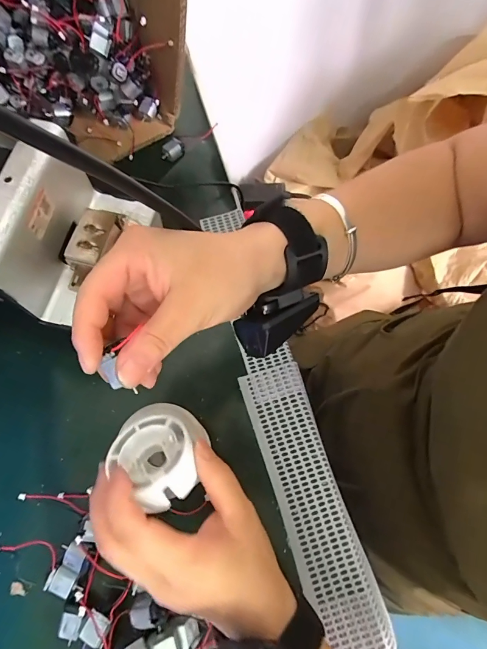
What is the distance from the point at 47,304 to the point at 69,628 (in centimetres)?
23.5

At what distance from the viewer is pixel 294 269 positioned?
0.216m

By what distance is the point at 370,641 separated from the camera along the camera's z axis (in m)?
0.255

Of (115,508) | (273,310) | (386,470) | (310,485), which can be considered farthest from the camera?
(386,470)

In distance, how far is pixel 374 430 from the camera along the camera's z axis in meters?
0.374

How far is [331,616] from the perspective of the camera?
0.260 meters

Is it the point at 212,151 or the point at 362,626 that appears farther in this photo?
the point at 212,151

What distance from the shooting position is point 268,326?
0.236 metres

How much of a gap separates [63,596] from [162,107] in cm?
48.9

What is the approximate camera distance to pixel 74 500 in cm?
27.5

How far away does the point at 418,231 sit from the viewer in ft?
0.869

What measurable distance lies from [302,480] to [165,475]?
144 mm

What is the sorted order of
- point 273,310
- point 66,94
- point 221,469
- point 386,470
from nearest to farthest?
point 221,469 → point 273,310 → point 386,470 → point 66,94

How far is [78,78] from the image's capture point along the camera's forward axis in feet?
1.269

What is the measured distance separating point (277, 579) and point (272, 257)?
19.3 centimetres

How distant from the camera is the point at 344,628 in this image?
0.257m

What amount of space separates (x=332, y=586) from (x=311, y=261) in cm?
24.5

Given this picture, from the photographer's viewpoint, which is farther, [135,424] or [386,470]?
[386,470]

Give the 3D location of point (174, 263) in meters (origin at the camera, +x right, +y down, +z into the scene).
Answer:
(-0.036, -0.031, 0.177)

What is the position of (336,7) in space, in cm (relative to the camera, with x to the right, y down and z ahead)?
(18.4, -63.8, 74.1)

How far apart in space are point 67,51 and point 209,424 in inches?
16.64

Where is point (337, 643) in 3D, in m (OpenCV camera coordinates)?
(0.067, 0.234, 0.254)

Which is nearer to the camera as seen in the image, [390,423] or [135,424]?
[135,424]
